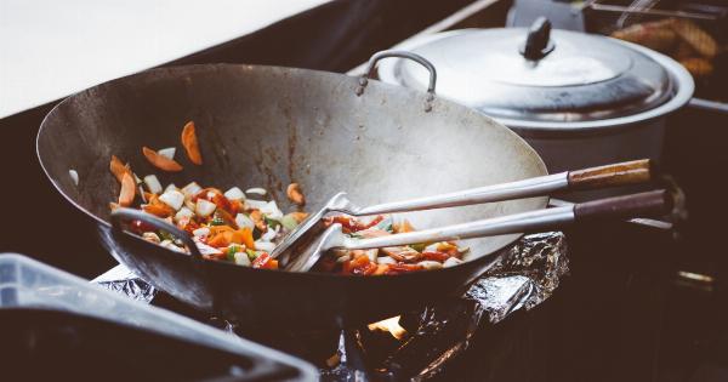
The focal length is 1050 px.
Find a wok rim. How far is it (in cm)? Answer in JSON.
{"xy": [290, 274], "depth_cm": 75.8}
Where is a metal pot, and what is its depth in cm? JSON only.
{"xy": [556, 89], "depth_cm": 112.6}
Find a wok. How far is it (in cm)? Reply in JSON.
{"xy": [278, 157], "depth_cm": 110.2}
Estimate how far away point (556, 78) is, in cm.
114.8
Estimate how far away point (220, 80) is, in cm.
106.6
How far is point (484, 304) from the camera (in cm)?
96.0
